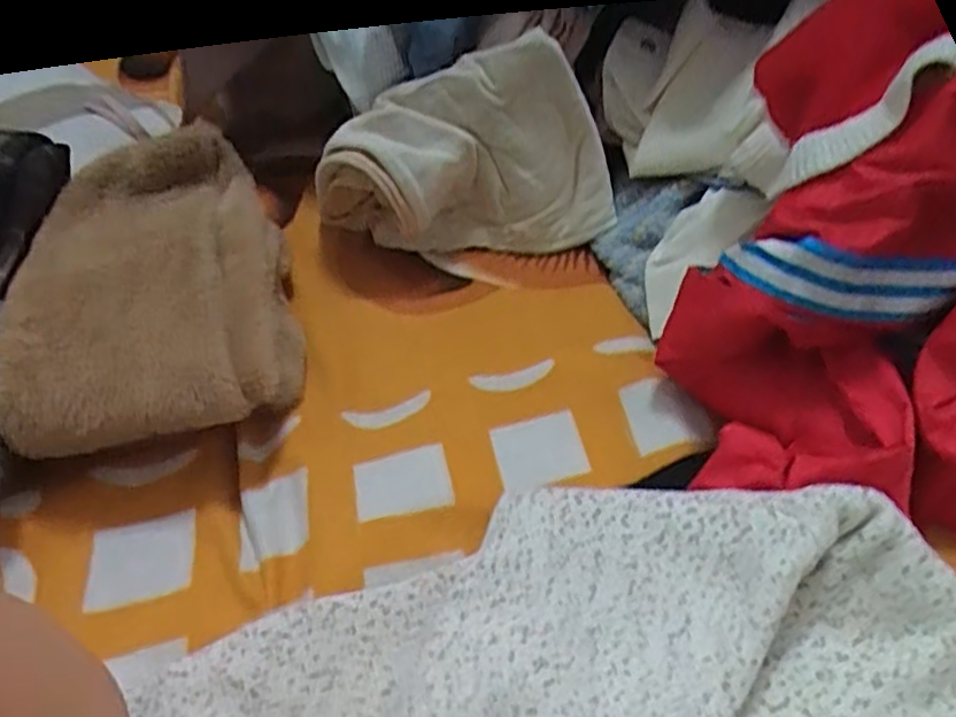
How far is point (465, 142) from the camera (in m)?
0.61
